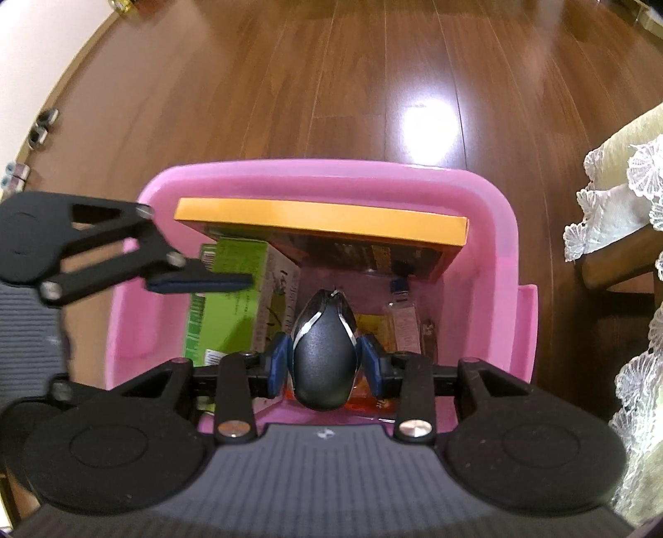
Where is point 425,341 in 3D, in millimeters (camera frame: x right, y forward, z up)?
(84, 242, -63)

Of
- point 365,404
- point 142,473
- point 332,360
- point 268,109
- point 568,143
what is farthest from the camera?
point 268,109

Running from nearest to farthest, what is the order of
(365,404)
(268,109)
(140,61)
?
(365,404) < (268,109) < (140,61)

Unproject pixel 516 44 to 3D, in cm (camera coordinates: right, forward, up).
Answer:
(47.9, 50.7, 55.3)

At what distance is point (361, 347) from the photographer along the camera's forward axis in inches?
4.90

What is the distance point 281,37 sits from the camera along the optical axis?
677 mm

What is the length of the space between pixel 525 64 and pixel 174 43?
1.154 m

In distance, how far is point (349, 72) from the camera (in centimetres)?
58.5

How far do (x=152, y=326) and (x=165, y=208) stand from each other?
8.7 cm

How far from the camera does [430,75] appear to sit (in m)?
0.538

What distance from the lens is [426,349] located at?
0.238m

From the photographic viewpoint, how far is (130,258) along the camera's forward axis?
5.05 inches

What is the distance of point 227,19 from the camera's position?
78.3cm

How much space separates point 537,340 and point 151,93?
1186mm

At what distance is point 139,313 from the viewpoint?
18.7 centimetres

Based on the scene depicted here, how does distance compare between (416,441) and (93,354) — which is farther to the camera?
(93,354)

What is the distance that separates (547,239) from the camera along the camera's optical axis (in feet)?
1.370

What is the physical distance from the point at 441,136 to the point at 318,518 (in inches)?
22.98

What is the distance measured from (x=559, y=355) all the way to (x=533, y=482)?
489 mm

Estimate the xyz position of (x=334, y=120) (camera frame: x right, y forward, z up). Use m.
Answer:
(0.019, 0.564, 0.287)

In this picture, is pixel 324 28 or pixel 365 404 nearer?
pixel 365 404

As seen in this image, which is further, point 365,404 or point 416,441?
point 365,404

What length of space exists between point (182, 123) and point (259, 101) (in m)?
0.228
